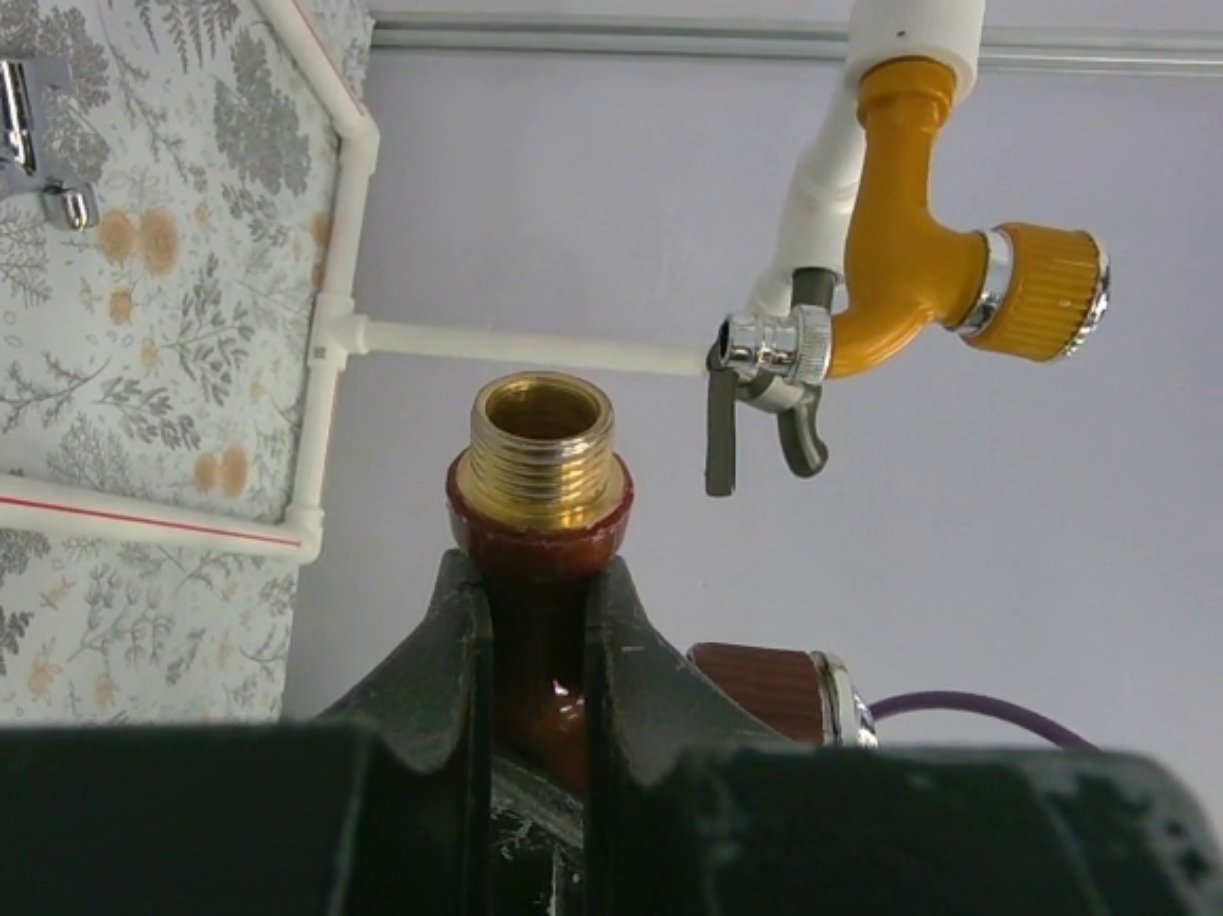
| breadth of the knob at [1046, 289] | 3.4 cm |
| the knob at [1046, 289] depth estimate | 22.6 cm |
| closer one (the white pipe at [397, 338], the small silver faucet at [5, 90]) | the small silver faucet |
